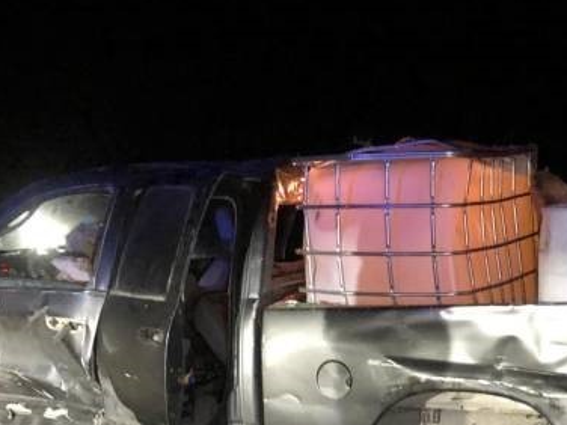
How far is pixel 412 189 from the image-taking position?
4210mm

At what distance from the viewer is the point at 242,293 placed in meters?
4.57

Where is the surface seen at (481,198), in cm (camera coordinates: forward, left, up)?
(429, -84, 6)

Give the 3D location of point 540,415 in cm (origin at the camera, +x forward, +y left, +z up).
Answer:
(394, -102, -81)

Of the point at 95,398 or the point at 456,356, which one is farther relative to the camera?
the point at 95,398

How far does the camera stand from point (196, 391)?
5.12 meters

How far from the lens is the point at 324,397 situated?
4.33m

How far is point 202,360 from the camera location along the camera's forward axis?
5137mm

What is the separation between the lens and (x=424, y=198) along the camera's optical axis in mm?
4184

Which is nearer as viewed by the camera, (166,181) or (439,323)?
(439,323)

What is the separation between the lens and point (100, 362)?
4831 millimetres

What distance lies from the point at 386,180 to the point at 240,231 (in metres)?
0.79

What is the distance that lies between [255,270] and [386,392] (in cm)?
84

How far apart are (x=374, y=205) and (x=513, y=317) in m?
0.76

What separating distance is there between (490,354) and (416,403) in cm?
45

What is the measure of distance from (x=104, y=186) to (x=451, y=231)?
1910 mm

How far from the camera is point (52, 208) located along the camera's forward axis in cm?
533

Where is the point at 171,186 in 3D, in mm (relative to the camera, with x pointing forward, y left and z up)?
(4955, 551, 127)

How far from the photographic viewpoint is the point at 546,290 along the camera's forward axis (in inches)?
157

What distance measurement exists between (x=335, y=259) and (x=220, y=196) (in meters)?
0.74
